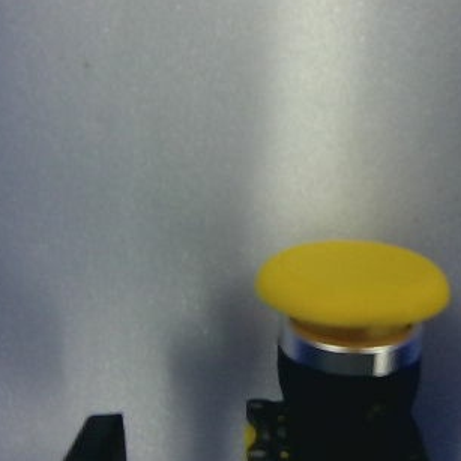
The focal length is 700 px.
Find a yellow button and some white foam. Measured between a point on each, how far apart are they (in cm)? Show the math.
Yellow button: pixel (340, 283), depth ≈ 14.1 cm
White foam: pixel (228, 41), depth ≈ 15.4 cm
Offset in the image plane ≈ 5.7 cm
Depth offset = 15.4 − 14.1 = 1.3 cm
Straight-line distance = √(offset in the image plane² + depth offset²) = √(5.7² + 1.3²) = 5.8 cm
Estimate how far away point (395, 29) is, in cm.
15.5
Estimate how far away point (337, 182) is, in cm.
16.0
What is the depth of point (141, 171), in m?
0.16
